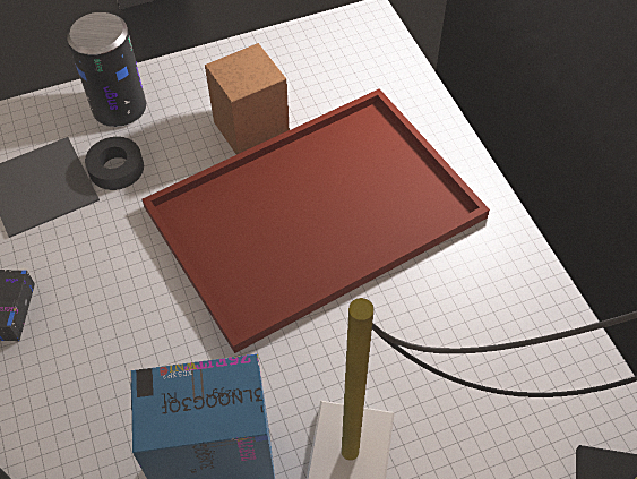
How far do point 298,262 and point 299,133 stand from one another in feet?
0.565

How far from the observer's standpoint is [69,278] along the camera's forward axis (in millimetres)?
857

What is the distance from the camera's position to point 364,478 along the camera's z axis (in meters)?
0.719

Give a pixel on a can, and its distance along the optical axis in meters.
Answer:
(108, 68), 0.898 meters

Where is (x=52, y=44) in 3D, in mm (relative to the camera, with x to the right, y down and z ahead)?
(-787, -575, 2423)

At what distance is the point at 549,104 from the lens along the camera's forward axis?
99.8 centimetres

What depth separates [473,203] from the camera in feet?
2.936

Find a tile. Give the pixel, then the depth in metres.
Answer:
(39, 186), 0.924 metres

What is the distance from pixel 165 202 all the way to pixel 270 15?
1698 millimetres

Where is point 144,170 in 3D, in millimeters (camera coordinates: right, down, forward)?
(-201, -79, 940)

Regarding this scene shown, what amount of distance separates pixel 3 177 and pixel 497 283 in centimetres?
56.4

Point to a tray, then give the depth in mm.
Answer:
(311, 216), 897 mm

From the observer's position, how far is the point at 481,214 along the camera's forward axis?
88.3cm

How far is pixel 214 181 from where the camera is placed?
92.6 centimetres

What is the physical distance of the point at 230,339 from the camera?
798mm

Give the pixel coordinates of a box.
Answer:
[248, 97]

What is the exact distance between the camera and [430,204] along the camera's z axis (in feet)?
2.972
